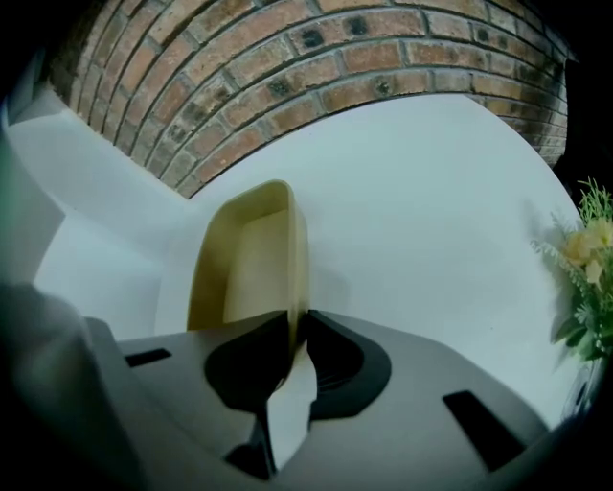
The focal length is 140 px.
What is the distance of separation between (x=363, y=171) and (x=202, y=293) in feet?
0.727

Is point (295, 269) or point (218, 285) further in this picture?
point (218, 285)

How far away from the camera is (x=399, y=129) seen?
0.151 meters

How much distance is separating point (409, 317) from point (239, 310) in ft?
0.514

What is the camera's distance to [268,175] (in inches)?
8.85

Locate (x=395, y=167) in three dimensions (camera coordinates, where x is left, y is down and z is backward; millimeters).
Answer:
(-98, -83, -134)

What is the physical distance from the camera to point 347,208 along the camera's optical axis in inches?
5.49

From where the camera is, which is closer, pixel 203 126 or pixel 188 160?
pixel 203 126

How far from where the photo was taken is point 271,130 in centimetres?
25.4

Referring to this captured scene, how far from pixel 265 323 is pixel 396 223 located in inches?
5.00

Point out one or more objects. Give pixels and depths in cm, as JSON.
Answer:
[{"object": "yellow oblong container", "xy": [245, 261], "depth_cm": 15.4}]

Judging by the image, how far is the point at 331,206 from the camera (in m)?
0.148

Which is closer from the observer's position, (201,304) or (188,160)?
(201,304)

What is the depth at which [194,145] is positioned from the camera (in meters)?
0.246

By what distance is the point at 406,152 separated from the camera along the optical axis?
13.4 cm

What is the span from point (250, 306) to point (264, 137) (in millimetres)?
320

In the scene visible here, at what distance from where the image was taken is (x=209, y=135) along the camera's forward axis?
0.775ft

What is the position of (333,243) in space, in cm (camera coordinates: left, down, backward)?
(-2.6, 0.0, -13.2)
